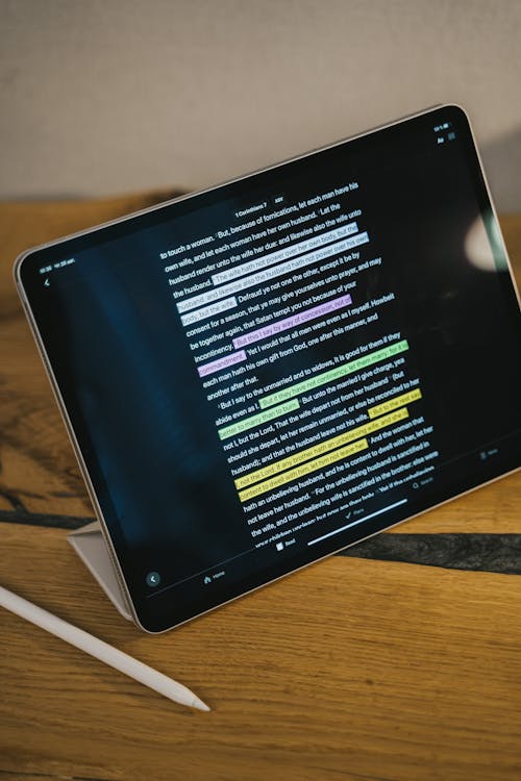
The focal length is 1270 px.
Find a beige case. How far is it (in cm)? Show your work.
Location: (99, 563)
Endpoints: (81, 527), (128, 620)
Size in pixels = sqrt((128 - 81)**2 + (620 - 527)**2) = 104 px
True size ~ 5.5 cm
Distance from the camera = focal length * true size / size in pixels = 1270 * 5.5 / 104 = 67.2 cm
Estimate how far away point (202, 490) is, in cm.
63.2
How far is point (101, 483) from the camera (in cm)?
61.6
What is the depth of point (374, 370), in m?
0.654
